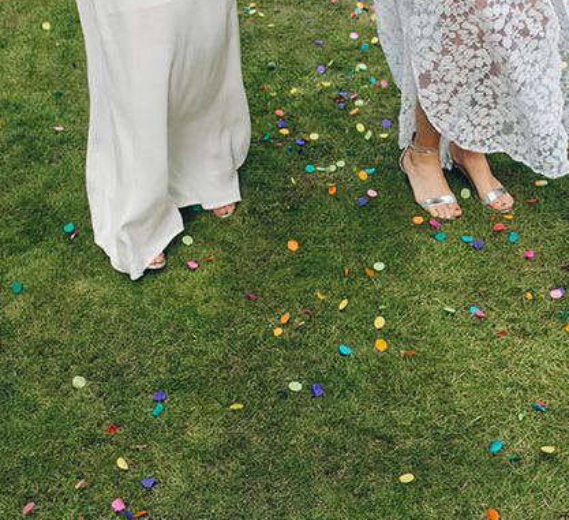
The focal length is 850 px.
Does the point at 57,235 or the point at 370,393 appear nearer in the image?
the point at 370,393

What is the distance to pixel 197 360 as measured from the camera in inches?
109

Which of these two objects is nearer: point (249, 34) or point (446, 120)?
point (446, 120)

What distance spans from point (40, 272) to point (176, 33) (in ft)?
3.32

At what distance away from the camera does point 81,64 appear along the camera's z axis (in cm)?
446

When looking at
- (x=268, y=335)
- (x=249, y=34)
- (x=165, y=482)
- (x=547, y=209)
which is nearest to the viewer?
(x=165, y=482)

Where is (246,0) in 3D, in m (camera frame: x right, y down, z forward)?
(-0.23, -1.50, 5.09)

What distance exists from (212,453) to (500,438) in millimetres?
849

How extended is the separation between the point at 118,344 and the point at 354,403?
2.71 feet

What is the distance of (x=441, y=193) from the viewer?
3.40 meters

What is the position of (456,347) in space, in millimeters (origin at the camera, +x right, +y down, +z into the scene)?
(565, 288, 2798)

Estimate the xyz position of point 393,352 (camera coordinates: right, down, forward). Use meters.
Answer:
(0.36, 0.30, 2.78)

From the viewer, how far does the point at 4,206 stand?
348 centimetres

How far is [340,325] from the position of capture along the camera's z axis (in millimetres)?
2890

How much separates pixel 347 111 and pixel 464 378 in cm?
175

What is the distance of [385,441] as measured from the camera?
2488 mm

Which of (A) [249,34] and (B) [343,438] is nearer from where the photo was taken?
(B) [343,438]

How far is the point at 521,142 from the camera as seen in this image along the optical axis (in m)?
3.13

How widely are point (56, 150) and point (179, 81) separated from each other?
3.51ft

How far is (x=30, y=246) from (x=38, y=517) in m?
1.27

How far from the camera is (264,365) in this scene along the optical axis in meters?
2.75

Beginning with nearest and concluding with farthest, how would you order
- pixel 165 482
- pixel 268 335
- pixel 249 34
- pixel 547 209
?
pixel 165 482 → pixel 268 335 → pixel 547 209 → pixel 249 34

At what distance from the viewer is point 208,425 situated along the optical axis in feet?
8.38
